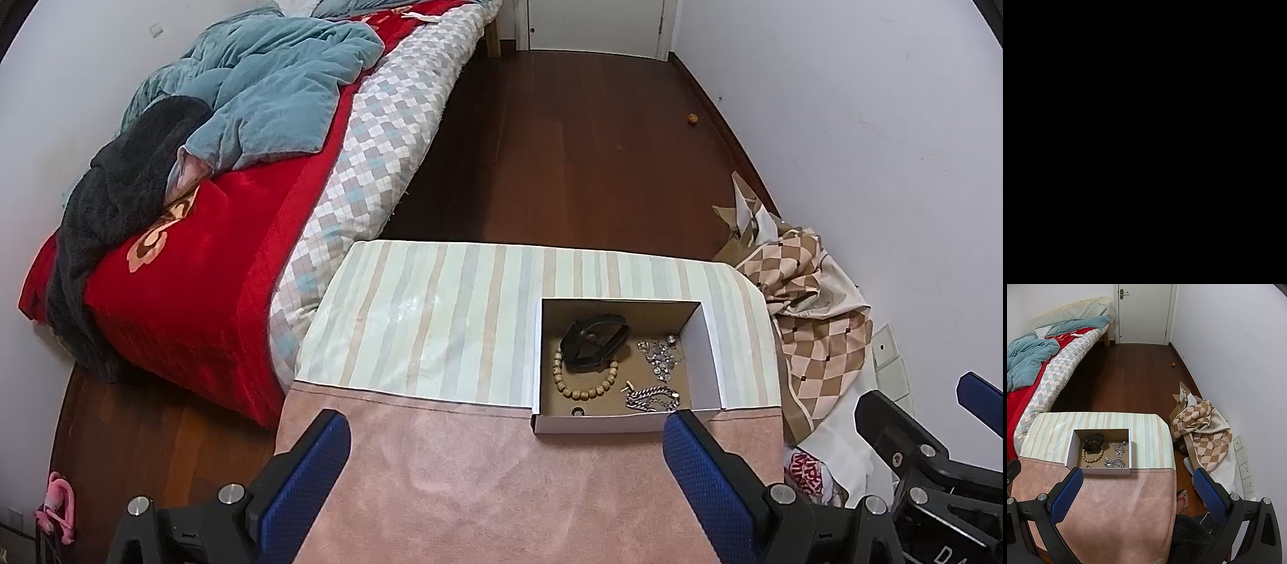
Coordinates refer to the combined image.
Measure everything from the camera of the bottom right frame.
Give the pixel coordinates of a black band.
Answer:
(1094, 444)

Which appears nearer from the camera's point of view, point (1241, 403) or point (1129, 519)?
point (1129, 519)

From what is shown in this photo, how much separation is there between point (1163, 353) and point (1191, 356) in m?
0.672

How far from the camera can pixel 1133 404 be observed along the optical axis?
1.164 m

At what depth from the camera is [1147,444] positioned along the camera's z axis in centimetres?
43.8

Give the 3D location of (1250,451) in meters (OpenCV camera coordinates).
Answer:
(0.587, 0.146, 0.571)

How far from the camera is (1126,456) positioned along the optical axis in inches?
16.07

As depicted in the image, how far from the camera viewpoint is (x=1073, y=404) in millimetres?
1101

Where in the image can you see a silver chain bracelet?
(1115, 463)

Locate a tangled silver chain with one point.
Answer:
(1120, 448)

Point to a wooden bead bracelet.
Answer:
(1093,456)

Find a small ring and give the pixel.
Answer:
(1088, 467)

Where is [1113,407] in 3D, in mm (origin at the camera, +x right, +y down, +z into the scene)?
(-290, -149, 1126)

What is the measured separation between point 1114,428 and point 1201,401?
770mm

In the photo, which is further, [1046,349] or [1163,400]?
[1163,400]

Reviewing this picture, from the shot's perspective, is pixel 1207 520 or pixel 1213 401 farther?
pixel 1213 401

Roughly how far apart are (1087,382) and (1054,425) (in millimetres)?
1012

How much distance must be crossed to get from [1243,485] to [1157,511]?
2.011 ft

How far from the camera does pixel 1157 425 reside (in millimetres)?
478

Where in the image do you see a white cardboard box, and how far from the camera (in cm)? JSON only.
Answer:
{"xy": [1071, 448], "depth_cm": 34.0}

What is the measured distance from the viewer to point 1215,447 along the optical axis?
711 millimetres

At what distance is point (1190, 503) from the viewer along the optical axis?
0.714 m

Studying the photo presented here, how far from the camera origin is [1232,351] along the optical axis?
649 millimetres
